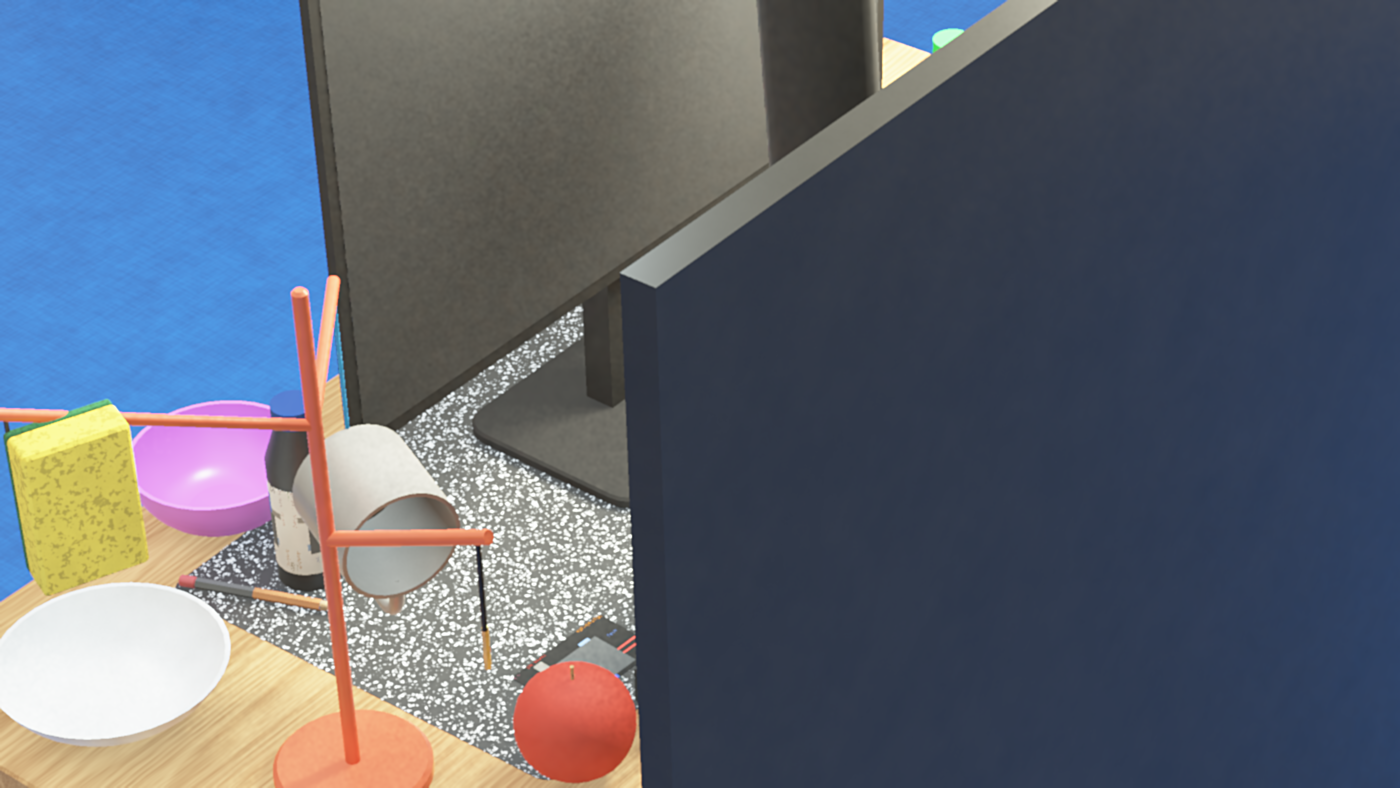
Prompt: how far is it the spot at pixel column 531, row 240 to the mug at pixel column 365, row 489
(Unit: centimeters)
Response: Best guess: 26 centimeters.

Prompt: Work out how far the monitor at pixel column 518, row 194 is from the bowl at pixel column 111, row 663. (Unit: centimeters)
Response: My estimate is 41 centimeters.

Prompt: If I drew a straight line from the spot at pixel column 9, row 588 to the pencil at pixel column 252, row 593, how long would it be, in centimeters?
Response: approx 127 centimeters

